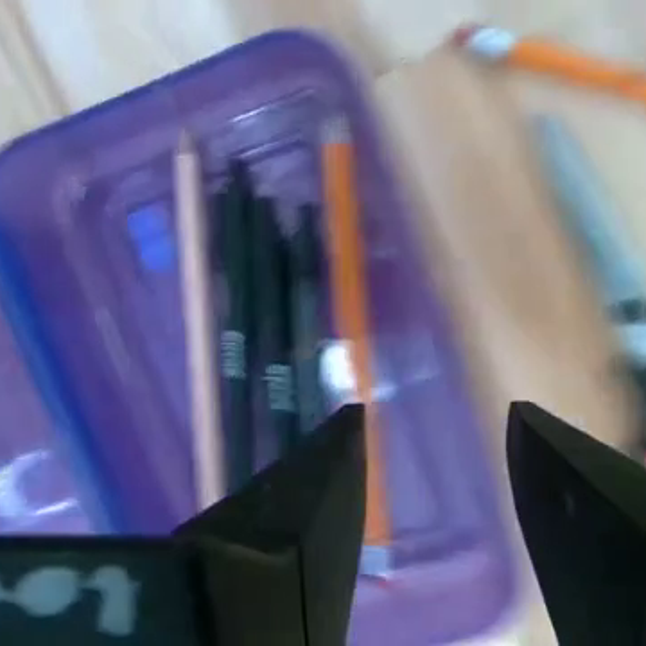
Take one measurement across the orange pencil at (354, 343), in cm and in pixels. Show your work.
Actual span ≈ 18.0 cm
Edges: (333, 121), (376, 573)
Apparent span = √((376 - 333)² + (573 - 121)²) = 454 px
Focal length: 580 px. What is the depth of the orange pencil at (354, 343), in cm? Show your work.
Distance = focal length · actual span / apparent span = 580 · 18.0 / 454 = 23.0 cm
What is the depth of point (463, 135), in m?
0.214
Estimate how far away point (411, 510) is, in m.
0.238
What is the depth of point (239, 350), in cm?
22.4
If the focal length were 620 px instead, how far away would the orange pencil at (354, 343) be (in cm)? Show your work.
Distance = focal length · actual span / apparent span = 620 · 18.0 / 454 = 24.6 cm
